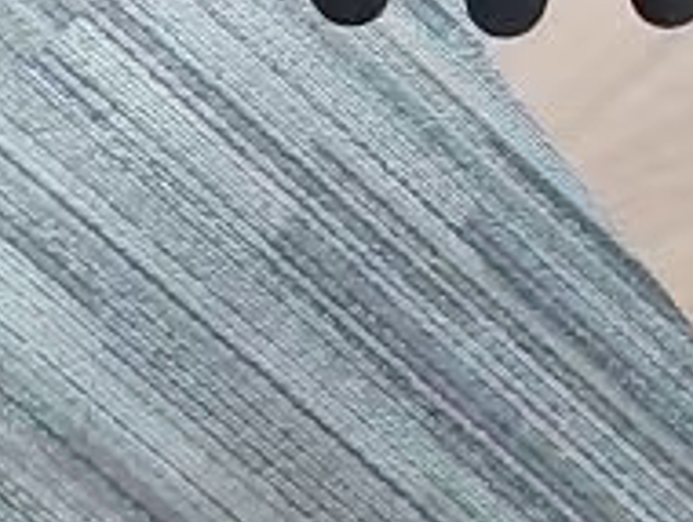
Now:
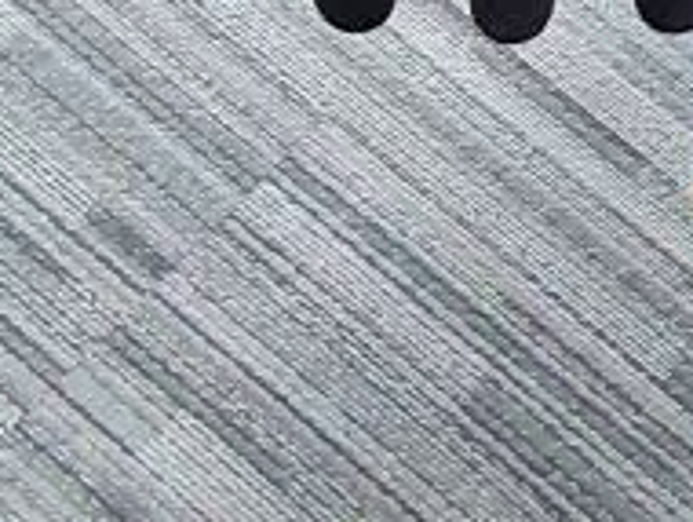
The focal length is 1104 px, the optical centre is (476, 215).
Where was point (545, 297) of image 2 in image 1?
[354, 146]
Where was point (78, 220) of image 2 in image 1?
out of view
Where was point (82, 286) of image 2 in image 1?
out of view
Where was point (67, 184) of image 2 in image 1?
out of view
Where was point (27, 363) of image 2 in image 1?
out of view
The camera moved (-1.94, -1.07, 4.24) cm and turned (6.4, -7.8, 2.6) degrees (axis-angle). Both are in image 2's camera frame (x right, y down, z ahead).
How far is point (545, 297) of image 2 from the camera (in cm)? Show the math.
Same point in image 1: (354, 146)
Lens distortion: small
Without the rotation = (354, 146) rotated by (-6.4, 7.8, -2.6) degrees = (505, 272)
Disparity in x = 505 − 545 = -40 px
Pixels from centre = 505 − 476 = 29 px
Depth = (focal length × move right − pixels from centre × move ahead) ÷ disparity = (1104 × (-1.94) − 29 × 4.24) ÷ (-40) = (-2141.76 − 122.96) ÷ (-40) = -2264.72 ÷ (-40) = 56.6 cm
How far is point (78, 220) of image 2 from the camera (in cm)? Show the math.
Same point in image 1: out of view, so can't triangulate
Depth by eye ≈ 53.3 cm
